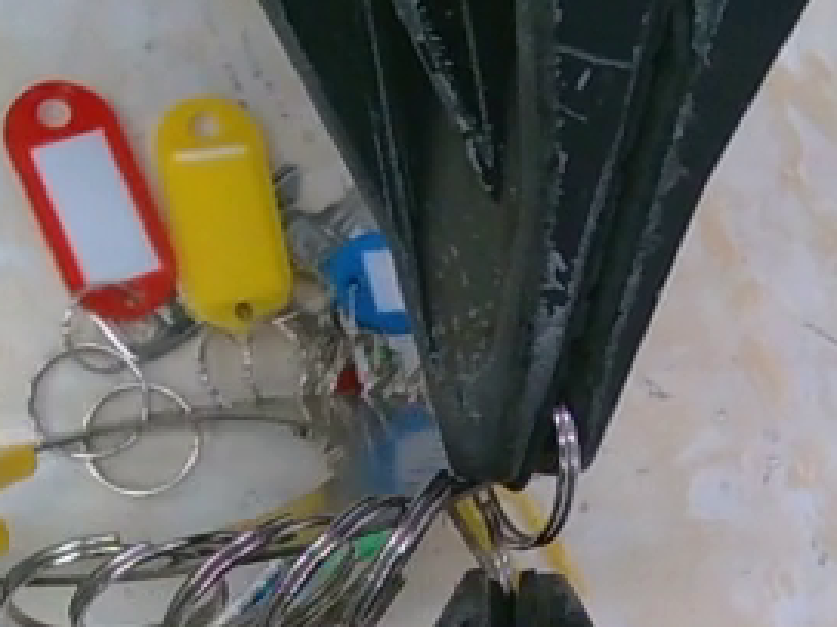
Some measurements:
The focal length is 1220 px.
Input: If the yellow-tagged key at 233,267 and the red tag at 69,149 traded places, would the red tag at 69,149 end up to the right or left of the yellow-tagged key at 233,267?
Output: right
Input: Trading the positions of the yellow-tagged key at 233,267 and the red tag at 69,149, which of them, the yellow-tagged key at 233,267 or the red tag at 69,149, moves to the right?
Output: the red tag
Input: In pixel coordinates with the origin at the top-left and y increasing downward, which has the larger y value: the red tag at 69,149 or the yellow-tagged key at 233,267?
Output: the yellow-tagged key
